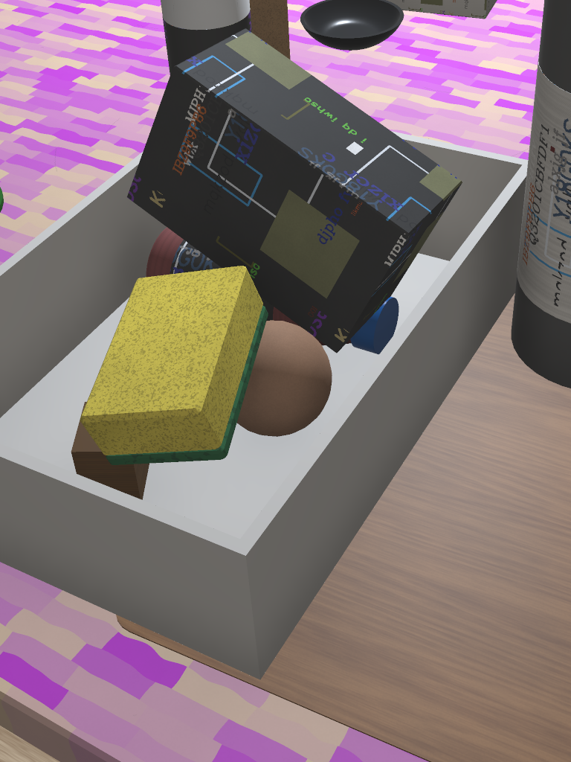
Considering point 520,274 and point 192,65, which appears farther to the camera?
point 520,274

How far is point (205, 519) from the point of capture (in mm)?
501

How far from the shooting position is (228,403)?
18.53 inches

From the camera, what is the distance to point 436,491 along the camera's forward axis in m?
0.511

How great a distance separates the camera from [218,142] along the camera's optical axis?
49.1 cm

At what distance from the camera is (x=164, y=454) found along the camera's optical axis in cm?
47.2

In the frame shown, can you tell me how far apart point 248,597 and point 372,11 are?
63.1 centimetres

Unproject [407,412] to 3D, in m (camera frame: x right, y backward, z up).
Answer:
(0.056, -0.509, -0.014)

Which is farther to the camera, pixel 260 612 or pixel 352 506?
pixel 352 506

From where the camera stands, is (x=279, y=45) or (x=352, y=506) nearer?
(x=352, y=506)

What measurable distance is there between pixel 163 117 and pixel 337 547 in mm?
206

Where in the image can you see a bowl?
(352,22)

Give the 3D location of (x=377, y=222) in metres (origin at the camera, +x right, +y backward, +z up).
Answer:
(0.039, -0.471, 0.067)

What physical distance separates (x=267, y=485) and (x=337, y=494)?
65mm

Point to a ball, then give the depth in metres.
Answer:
[285, 382], 0.504 metres

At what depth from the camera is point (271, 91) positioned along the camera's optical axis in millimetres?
498

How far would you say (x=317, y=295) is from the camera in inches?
19.97

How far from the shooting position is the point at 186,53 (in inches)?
28.76

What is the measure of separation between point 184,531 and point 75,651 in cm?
9.3
